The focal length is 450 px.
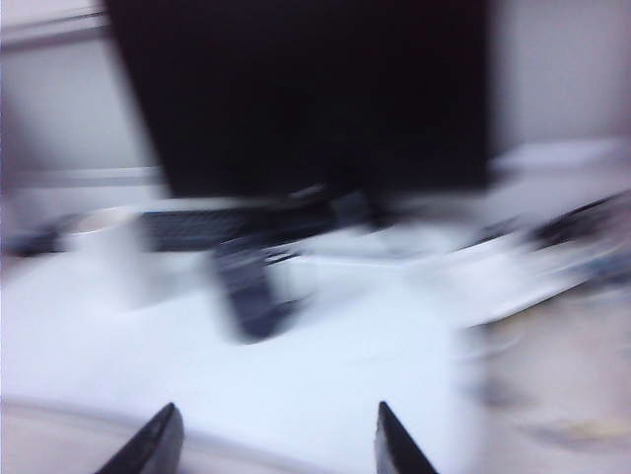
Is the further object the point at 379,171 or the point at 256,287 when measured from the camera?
the point at 379,171

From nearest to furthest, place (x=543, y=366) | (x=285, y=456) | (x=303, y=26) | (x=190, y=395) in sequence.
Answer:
(x=285, y=456) → (x=190, y=395) → (x=543, y=366) → (x=303, y=26)

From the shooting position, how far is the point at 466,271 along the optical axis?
1.914ft

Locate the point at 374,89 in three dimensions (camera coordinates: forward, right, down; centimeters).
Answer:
(56.4, 6.7, -18.3)

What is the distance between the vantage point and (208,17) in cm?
59.6

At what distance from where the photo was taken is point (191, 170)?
713mm

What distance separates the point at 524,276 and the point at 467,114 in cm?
22.1

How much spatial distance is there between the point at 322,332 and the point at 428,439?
18.4 centimetres

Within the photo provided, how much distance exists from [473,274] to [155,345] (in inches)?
16.03

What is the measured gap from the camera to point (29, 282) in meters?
0.749

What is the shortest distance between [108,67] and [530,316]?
81.0 cm

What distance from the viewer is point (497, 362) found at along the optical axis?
51.6 centimetres

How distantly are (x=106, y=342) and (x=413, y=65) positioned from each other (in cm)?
50.7

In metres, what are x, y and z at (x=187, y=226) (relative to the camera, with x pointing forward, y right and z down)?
(0.814, -0.242, -0.016)

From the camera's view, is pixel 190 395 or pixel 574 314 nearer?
pixel 190 395

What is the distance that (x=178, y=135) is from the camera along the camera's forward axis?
69.1 centimetres

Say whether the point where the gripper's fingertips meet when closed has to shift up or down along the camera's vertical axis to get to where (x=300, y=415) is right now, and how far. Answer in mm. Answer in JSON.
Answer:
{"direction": "down", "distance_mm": 127}

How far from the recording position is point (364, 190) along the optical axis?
0.629 metres

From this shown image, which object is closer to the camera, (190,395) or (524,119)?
(190,395)

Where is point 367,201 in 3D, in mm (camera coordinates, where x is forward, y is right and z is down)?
(635, 65, -48)

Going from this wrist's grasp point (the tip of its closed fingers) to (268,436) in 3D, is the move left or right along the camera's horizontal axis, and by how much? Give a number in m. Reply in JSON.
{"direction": "left", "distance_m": 0.037}

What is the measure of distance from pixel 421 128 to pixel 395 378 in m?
0.306

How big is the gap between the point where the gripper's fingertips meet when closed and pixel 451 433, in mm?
326

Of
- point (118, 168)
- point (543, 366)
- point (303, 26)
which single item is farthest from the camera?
point (118, 168)

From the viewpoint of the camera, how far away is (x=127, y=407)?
45.4cm

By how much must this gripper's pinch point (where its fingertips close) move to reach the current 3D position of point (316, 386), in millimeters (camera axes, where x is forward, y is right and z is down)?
(348, 5, 112)

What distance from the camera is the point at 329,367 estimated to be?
465 millimetres
